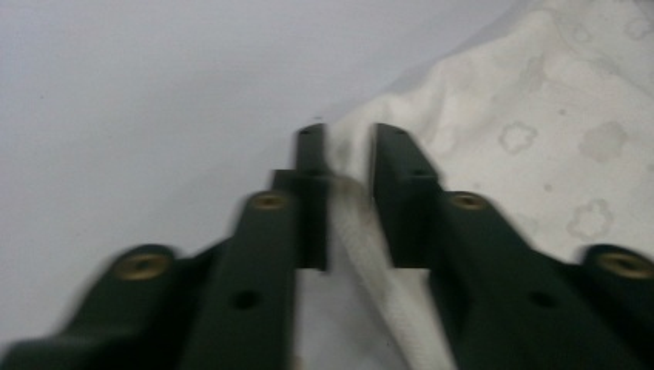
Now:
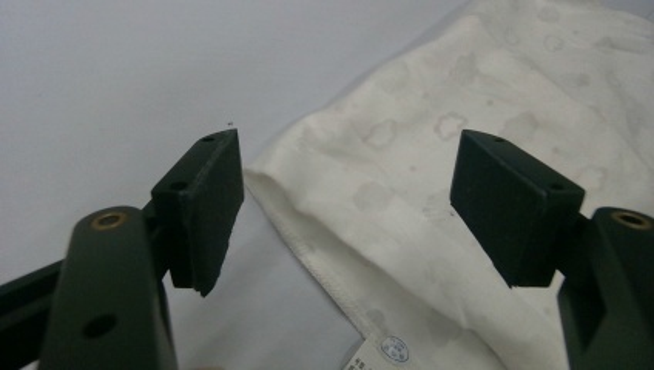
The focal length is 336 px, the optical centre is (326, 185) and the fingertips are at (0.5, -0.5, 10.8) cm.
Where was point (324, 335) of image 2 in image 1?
out of view
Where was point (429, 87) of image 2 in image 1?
[498, 89]
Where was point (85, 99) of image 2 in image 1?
[94, 101]
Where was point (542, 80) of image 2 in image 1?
[625, 86]
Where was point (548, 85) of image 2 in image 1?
[633, 91]
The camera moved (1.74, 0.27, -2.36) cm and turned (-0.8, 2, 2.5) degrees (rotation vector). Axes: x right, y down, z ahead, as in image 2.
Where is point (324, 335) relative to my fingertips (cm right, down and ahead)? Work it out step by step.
Same point in image 1: out of view, so can't triangulate
Estimated depth ≈ 13.3 cm
Right of the camera = (x - centre x) * depth / focal length = (324 - 326) * 13.3 / 336 = -0.1 cm
Down from the camera = (y - centre y) * depth / focal length = (335 - 185) * 13.3 / 336 = 5.9 cm
Offset = (right, down, depth) - fingertips = (-0.1, 5.9, 13.3) - (0.5, -0.5, 10.8) = (-0.6, 6.4, 2.5) cm
Would closing now pinch that exact spot? no
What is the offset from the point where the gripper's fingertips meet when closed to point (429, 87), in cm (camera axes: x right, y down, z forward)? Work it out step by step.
Same point in image 1: (498, 89)
Lens distortion: small
Corrected for the turn = (498, 89) rotated by (0.8, -2, -2.5) degrees = (480, 78)
Parallax in x = 480 - 429 = 51 px
Pixels from centre = 480 - 326 = 154 px
Depth = (focal length * move right - pixels from centre * move ahead) / parallax = (336 * 1.74 - 154 * (-2.36)) / 51 = (584.64 - (-363.44)) / 51 = 948.08 / 51 = 18.6 cm
Right of the camera = (x - centre x) * depth / focal length = (429 - 326) * 18.6 / 336 = 5.7 cm
Down from the camera = (y - centre y) * depth / focal length = (87 - 185) * 18.6 / 336 = -5.4 cm
Offset = (right, down, depth) - fingertips = (5.7, -5.4, 18.6) - (0.5, -0.5, 10.8) = (5.2, -4.9, 7.8) cm
Would closing now pinch that exact spot? no
